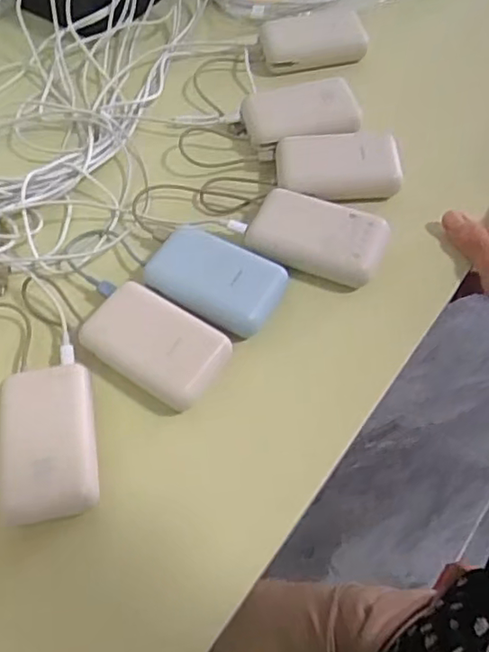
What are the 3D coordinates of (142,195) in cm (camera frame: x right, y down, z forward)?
(-9.0, -11.5, 50.4)

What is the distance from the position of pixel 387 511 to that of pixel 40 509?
90.7 cm

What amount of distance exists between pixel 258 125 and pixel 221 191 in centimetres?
7.6

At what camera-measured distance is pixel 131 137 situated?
1.782 feet

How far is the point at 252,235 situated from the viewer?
0.45 metres

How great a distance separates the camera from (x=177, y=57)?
59.9 cm

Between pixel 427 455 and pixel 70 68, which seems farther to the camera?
pixel 427 455

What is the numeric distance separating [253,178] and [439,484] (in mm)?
851

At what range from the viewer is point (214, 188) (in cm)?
50.2

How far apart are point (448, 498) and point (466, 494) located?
0.03 m

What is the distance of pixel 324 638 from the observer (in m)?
0.54

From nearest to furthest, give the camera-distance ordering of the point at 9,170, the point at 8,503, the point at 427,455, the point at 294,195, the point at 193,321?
the point at 8,503 → the point at 193,321 → the point at 294,195 → the point at 9,170 → the point at 427,455

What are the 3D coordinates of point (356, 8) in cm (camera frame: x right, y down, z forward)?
(12.0, -34.2, 62.5)

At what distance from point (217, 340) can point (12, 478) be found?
0.16 m

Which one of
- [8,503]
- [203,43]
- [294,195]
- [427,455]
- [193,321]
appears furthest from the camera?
[427,455]

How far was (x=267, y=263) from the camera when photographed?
1.451 ft

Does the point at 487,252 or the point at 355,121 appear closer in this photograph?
the point at 487,252

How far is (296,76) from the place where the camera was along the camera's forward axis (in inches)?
23.29

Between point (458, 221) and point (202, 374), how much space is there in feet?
0.79

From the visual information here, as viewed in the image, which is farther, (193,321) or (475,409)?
(475,409)

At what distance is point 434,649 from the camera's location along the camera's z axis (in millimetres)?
400

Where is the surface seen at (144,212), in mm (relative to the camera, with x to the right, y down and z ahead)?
(-87, -99, 497)

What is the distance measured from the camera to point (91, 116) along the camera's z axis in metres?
0.55
